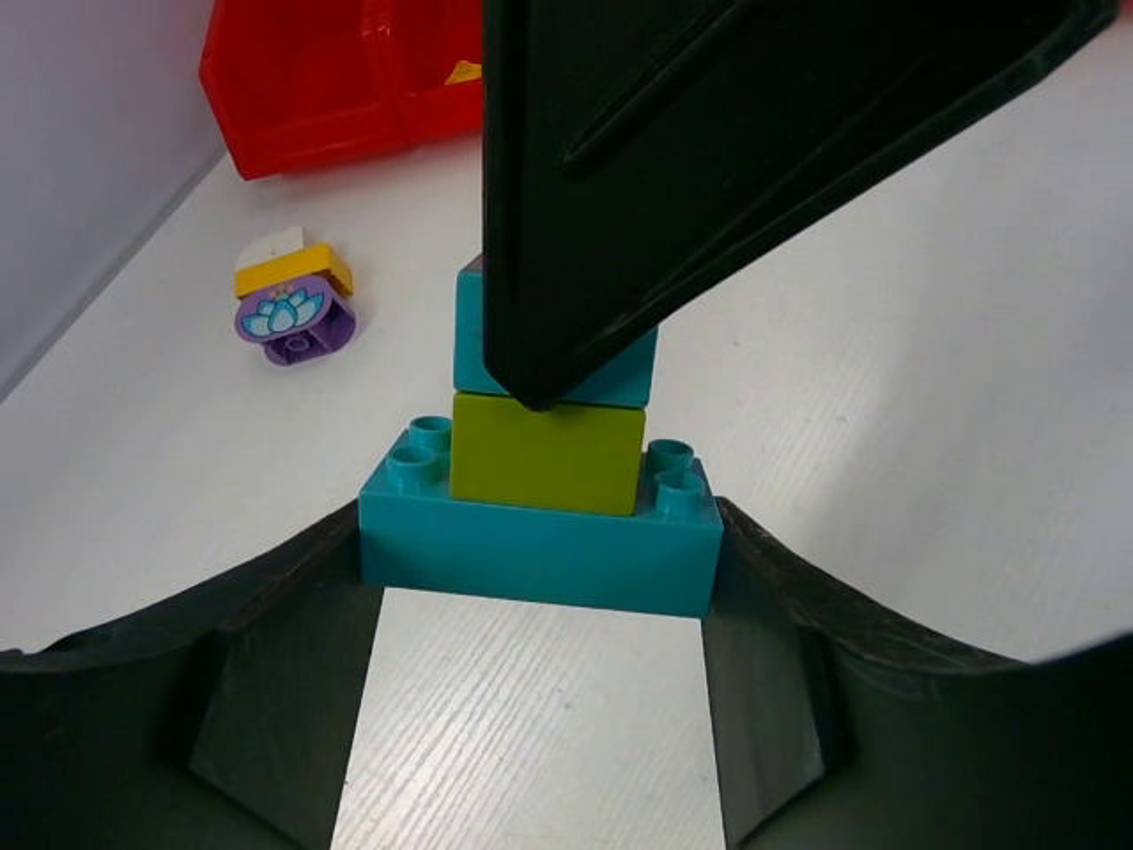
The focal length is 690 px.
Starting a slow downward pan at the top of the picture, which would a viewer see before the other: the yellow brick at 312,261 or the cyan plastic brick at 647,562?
the yellow brick
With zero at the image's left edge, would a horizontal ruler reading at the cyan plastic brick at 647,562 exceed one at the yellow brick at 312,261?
yes
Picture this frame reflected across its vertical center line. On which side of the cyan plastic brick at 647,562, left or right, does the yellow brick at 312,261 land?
right
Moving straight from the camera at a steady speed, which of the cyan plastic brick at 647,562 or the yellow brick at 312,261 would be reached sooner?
the cyan plastic brick
